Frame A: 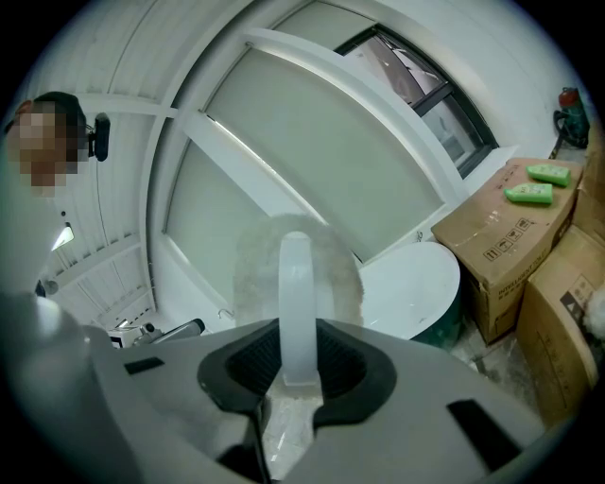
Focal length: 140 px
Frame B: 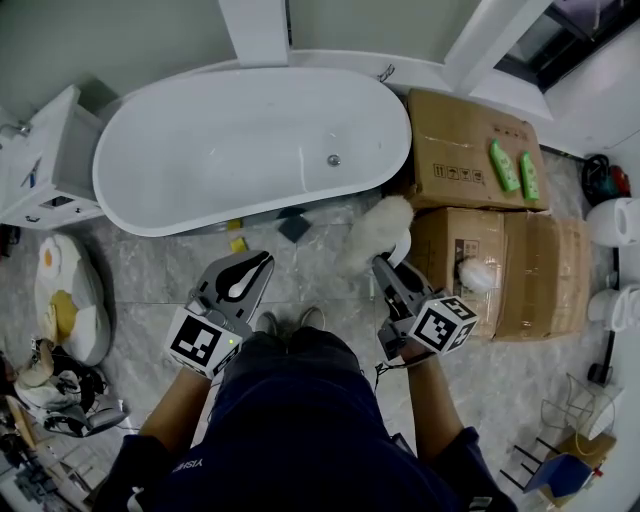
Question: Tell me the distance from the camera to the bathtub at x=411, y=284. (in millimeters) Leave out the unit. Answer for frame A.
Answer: 603

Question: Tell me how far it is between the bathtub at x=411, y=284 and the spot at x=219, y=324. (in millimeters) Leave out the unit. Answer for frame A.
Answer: 2275

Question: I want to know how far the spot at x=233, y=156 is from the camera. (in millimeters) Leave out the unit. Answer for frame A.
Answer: 875

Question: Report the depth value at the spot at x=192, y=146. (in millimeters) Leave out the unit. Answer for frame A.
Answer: 1010

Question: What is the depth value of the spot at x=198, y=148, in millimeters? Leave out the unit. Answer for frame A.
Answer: 1007

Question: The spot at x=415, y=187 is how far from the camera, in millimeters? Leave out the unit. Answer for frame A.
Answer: 770

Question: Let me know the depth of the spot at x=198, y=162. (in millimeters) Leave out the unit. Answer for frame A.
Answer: 1056

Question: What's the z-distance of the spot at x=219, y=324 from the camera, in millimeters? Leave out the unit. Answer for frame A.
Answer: 1725

